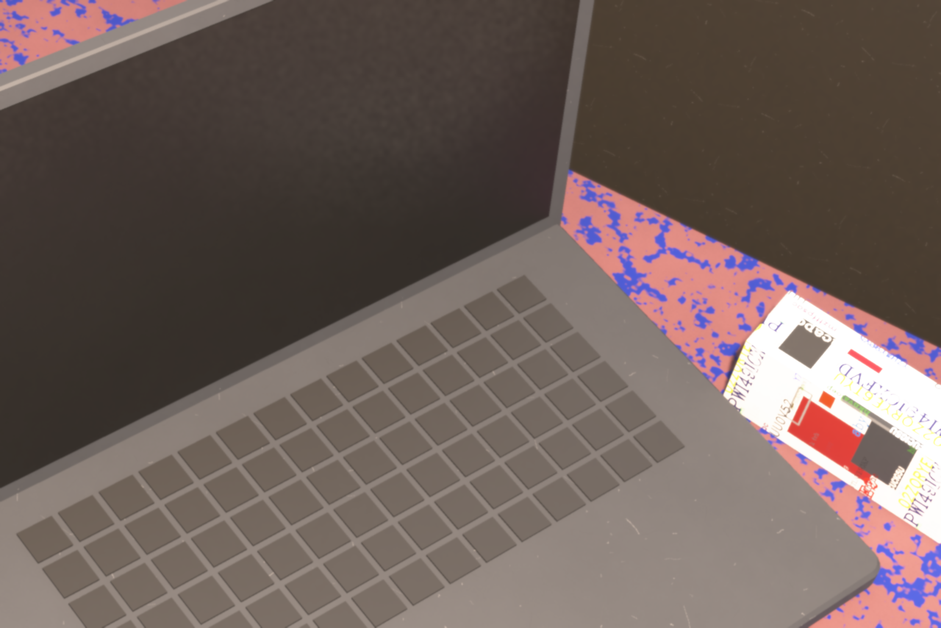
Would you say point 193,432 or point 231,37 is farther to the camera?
point 193,432

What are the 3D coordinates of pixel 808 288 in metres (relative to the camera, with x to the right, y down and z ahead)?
(0.159, -0.012, 1.074)

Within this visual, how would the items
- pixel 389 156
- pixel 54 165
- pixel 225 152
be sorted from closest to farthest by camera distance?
pixel 54 165 → pixel 225 152 → pixel 389 156

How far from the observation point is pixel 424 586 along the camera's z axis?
3.011 feet

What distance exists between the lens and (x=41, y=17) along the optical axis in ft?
3.612

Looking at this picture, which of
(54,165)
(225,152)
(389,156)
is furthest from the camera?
(389,156)

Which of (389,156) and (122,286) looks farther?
(389,156)

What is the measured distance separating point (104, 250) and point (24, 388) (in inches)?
2.55

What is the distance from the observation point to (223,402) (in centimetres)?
96.0

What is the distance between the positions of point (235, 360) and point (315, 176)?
0.092 meters

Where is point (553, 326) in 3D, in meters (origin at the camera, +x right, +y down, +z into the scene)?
(0.037, 0.006, 1.015)

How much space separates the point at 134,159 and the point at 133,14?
290 millimetres

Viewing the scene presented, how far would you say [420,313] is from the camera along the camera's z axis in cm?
100.8

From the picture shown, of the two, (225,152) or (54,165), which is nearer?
(54,165)

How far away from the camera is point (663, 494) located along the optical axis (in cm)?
96.8

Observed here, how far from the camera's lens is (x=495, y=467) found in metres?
0.961

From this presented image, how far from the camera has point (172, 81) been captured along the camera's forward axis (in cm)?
82.8

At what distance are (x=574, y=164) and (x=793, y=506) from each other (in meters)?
0.533

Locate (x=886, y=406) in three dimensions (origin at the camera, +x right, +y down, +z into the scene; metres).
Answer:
(0.177, 0.039, 0.976)

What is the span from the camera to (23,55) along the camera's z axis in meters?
1.083

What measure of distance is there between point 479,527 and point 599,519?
2.05 inches

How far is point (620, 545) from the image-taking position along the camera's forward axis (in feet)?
3.110

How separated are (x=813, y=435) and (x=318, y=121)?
26.6 centimetres
